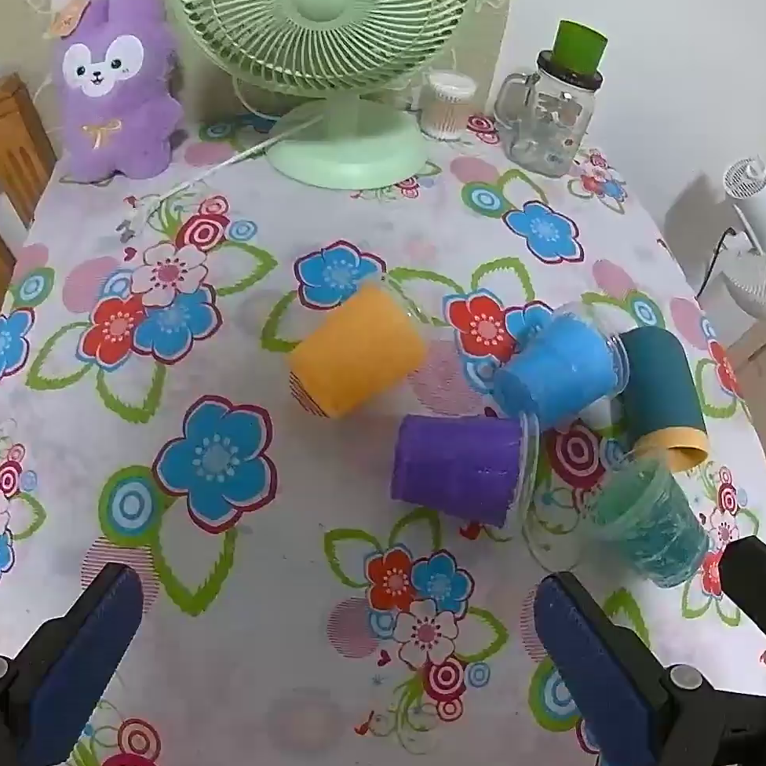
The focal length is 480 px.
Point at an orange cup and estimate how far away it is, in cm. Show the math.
Position in the image: (355, 351)
Opposite edges: (323, 322), (384, 393)
Size in pixels = √((384 − 323)² + (393 − 322)²) = 94 px
True size ≈ 6.0 cm
Distance = focal length × true size ÷ size in pixels = 480 × 6.0 ÷ 94 = 30.6 cm
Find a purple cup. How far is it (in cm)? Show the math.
Position in the image: (457, 468)
Opposite edges: (393, 460), (519, 474)
Size in pixels = √((519 − 393)² + (474 − 460)²) = 127 px
True size ≈ 7.2 cm
Distance = focal length × true size ÷ size in pixels = 480 × 7.2 ÷ 127 = 27.2 cm
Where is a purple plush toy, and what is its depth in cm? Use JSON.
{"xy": [119, 88], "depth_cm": 35.0}
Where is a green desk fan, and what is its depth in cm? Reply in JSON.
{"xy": [331, 25], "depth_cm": 24.5}
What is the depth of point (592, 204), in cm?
45.3
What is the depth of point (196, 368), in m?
0.35
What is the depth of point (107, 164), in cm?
42.0
